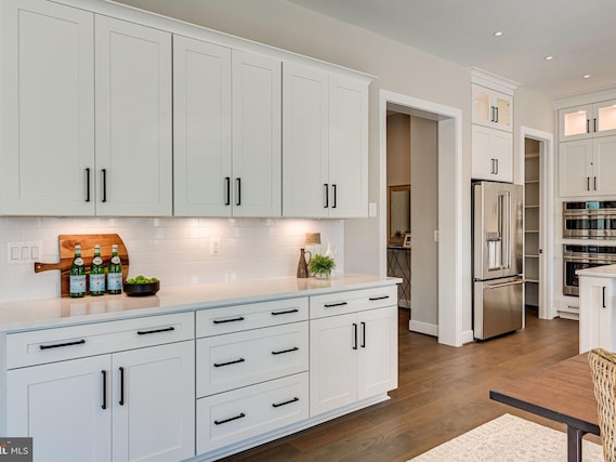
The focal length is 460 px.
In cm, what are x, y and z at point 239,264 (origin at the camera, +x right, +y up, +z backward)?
(-49, -24, -327)

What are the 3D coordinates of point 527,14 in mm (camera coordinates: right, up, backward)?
(1802, 1776, -3754)

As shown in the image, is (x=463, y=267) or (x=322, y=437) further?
(x=463, y=267)

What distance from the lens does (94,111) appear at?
7.69ft

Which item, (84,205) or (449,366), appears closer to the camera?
(84,205)

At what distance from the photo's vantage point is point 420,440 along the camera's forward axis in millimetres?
2838

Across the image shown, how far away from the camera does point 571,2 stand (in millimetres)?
3547

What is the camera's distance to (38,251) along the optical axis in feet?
8.21

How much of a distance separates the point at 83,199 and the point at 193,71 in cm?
97

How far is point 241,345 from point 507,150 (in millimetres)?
4463

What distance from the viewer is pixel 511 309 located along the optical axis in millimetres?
5470

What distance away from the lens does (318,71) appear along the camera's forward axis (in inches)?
129

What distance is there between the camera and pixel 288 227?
3.54 metres

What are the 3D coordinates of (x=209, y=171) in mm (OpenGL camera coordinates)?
(-590, 357, -2726)

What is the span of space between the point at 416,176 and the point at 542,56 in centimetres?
180

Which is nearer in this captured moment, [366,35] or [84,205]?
[84,205]

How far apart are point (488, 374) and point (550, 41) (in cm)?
317

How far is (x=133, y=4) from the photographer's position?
2.79m

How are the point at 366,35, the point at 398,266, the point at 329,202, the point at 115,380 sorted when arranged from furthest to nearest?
the point at 398,266 > the point at 366,35 > the point at 329,202 > the point at 115,380

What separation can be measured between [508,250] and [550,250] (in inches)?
59.0

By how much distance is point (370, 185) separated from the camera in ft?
13.3

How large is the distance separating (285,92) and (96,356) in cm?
199

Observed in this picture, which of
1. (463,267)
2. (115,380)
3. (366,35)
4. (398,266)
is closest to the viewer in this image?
(115,380)
